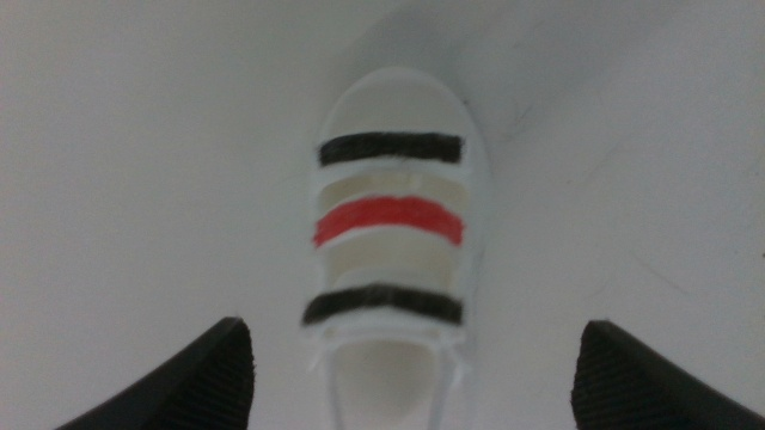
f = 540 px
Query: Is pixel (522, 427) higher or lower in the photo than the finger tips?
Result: Lower.
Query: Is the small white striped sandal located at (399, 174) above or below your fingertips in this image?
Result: Above.
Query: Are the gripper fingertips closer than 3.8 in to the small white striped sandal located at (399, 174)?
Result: Yes.
